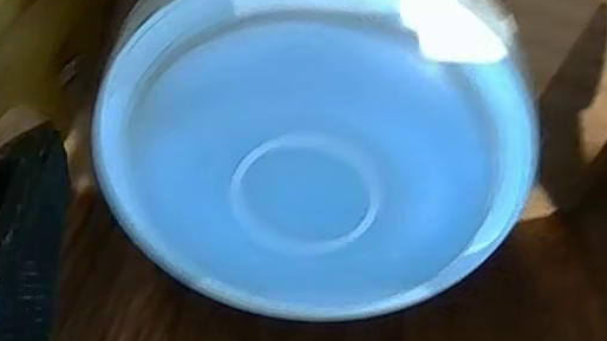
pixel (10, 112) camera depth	13.9 cm.
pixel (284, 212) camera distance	14.0 cm.
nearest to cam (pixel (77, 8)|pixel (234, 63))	Pixel (234, 63).
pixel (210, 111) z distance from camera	13.0 cm.
